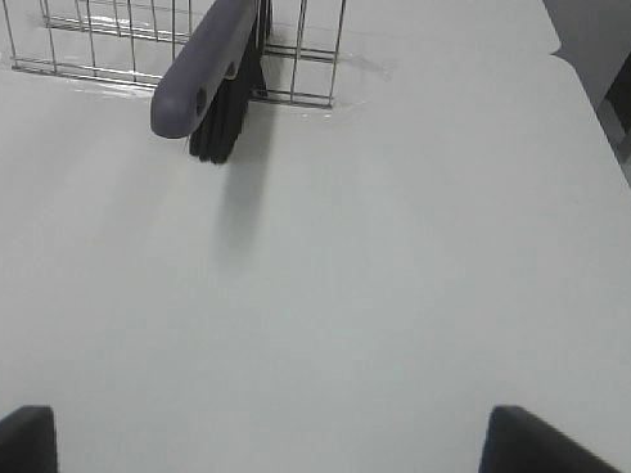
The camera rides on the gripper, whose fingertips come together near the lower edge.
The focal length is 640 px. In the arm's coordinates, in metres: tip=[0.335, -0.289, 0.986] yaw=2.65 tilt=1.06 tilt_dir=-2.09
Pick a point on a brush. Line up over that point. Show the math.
Brush: pixel (212, 77)
Going straight down, the gripper lands: below the picture
Gap right in the picture ≈ -0.024 m
Gap up in the picture ≈ 0.297 m
Picture right, in the arm's axes = (cos(yaw), sin(yaw)) = (cos(2.65), sin(2.65)) = (-0.882, 0.472)
Picture up, in the arm's axes = (-sin(yaw), cos(yaw)) = (-0.472, -0.882)
Move = gap right * picture right + gap up * picture up = -0.024 * (-0.882, 0.472) + 0.297 * (-0.472, -0.882) = (-0.119, -0.273) m
Target = tip + move = (0.335, -0.289) + (-0.119, -0.273) = (0.216, -0.562) m
Distance to move = sqrt((-0.119)^2 + (-0.273)^2) = 0.298 m
Lined up before the move (within 0.02 m)? 0.298 >= 0.02, so no
